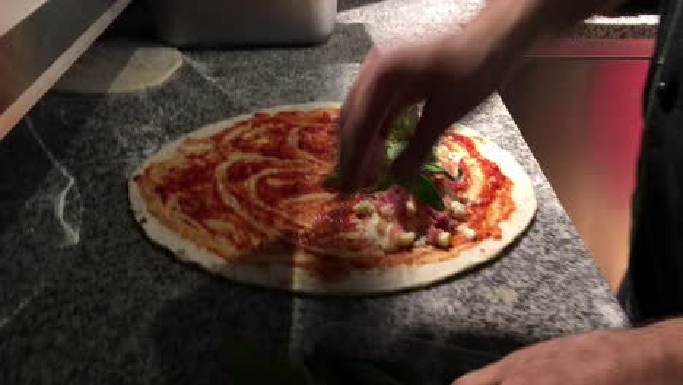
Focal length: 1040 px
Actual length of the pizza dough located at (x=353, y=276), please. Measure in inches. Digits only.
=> 11
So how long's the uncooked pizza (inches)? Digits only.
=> 13
